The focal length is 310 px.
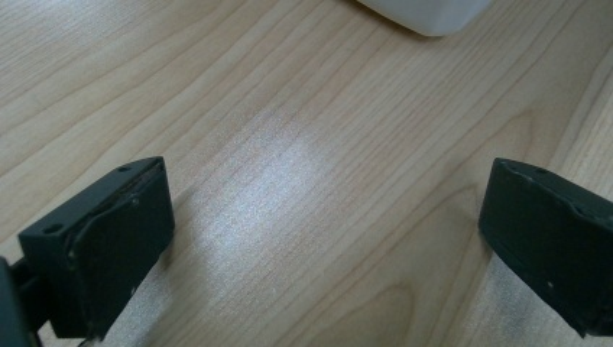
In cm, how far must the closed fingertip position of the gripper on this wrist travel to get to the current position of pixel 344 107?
3.2

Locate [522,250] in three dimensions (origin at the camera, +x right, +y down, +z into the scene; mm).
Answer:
(51, 18, 73)

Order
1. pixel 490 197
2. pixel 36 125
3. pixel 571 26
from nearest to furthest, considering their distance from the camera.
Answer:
pixel 490 197 < pixel 36 125 < pixel 571 26

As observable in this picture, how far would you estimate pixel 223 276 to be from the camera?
91 mm

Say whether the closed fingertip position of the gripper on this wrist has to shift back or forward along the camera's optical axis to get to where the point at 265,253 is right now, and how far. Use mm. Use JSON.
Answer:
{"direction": "back", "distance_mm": 20}

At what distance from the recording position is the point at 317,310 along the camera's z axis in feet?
0.289

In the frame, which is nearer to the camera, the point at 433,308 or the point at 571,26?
the point at 433,308

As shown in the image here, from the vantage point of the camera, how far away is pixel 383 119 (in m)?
0.113

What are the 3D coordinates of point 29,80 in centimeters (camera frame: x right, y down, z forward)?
(-10.4, -3.5, 11.7)

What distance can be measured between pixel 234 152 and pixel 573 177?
115mm

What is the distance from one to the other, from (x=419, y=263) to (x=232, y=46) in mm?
105

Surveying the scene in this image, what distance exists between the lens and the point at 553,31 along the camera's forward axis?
0.132m

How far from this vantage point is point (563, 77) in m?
0.122

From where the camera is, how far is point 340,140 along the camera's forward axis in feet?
0.358

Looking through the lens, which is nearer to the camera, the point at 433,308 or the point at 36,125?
the point at 433,308

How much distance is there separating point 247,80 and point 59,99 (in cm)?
6.9

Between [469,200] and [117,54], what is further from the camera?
[117,54]

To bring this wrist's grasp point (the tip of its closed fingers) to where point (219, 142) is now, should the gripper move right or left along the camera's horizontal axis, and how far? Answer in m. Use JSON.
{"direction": "left", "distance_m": 0.040}

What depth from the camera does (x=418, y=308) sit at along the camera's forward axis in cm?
8.9

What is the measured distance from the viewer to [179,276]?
0.091 m

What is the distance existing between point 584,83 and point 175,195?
158 mm

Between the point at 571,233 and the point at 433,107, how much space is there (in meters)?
0.066

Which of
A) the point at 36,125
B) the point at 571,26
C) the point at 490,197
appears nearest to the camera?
the point at 490,197

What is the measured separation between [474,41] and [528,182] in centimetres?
8.4

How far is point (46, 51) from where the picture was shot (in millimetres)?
122

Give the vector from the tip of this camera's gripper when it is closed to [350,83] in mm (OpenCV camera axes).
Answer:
(7, -42, 5)

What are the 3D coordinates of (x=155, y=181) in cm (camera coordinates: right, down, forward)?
(-3.7, 0.2, 7.6)
